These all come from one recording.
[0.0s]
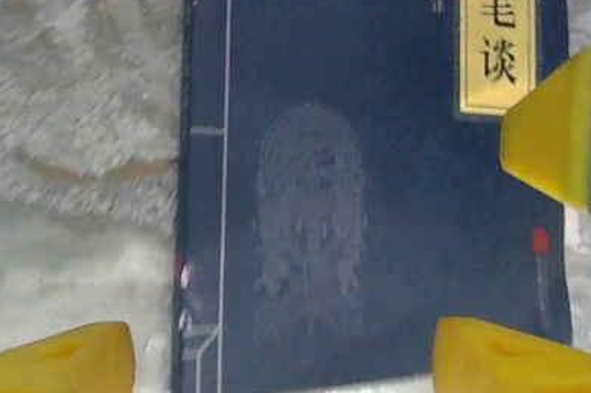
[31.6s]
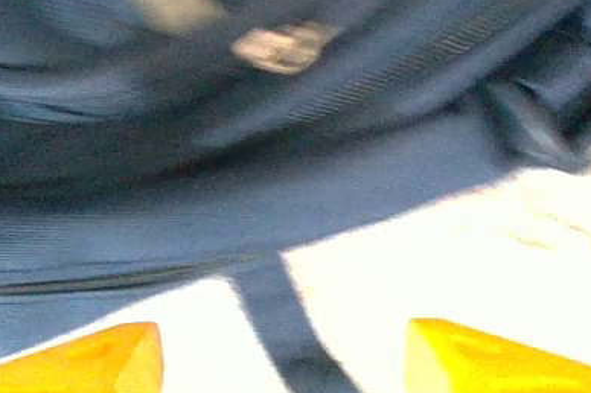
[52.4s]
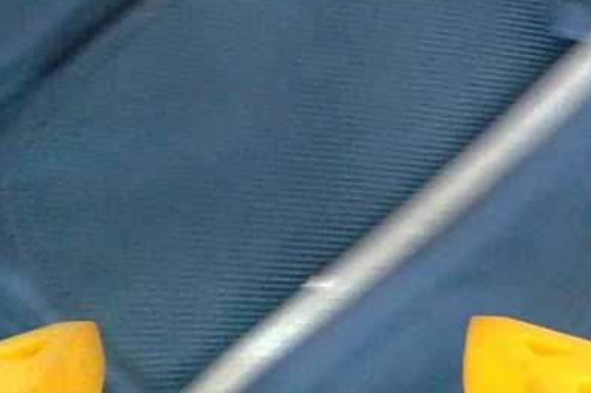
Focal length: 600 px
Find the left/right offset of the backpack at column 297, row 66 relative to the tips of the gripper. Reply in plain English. Looks like 8 mm to the right.
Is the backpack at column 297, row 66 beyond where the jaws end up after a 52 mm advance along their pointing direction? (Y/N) Y.
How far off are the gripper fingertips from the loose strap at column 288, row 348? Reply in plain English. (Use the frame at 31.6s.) Estimated at 158 mm.
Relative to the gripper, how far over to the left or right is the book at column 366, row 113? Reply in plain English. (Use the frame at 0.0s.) For the book at column 366, row 113: 26 mm to the right.
